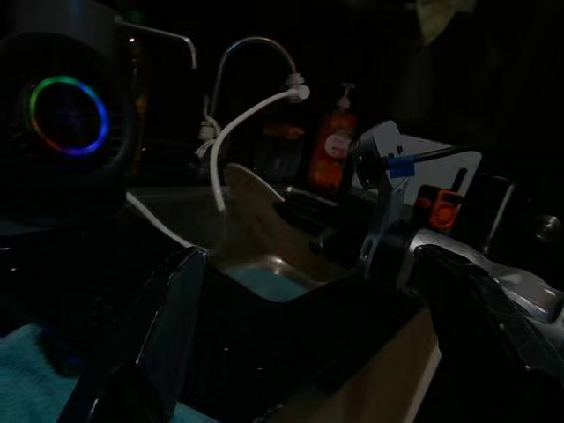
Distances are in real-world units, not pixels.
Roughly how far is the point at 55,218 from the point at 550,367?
0.423m

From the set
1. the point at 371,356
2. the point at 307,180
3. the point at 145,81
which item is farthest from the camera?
the point at 307,180

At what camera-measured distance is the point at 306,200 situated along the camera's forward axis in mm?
358

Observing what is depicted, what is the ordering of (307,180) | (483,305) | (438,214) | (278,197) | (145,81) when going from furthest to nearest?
1. (307,180)
2. (438,214)
3. (145,81)
4. (278,197)
5. (483,305)

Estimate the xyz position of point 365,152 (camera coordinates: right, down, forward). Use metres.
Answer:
(0.057, -0.042, 0.266)

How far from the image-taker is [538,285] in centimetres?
26.0

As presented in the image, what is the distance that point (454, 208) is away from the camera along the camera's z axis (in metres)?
0.738

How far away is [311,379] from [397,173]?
15.6 cm

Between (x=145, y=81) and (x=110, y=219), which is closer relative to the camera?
(x=110, y=219)

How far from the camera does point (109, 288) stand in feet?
0.890

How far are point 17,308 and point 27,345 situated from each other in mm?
38

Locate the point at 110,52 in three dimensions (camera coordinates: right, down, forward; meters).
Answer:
(-0.246, -0.215, 0.486)

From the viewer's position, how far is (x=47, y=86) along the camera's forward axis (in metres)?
0.328

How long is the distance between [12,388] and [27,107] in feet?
0.805

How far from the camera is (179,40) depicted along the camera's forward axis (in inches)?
19.20

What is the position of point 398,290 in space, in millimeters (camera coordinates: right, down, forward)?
(99, 74, 319)

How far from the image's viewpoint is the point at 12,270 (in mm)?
265

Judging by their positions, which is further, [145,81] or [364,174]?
[145,81]

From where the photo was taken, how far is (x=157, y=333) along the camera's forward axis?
7.2cm

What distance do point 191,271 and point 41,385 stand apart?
15.5 cm

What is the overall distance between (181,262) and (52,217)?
35.2 cm

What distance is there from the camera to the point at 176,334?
0.082m

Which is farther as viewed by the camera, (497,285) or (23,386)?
(23,386)
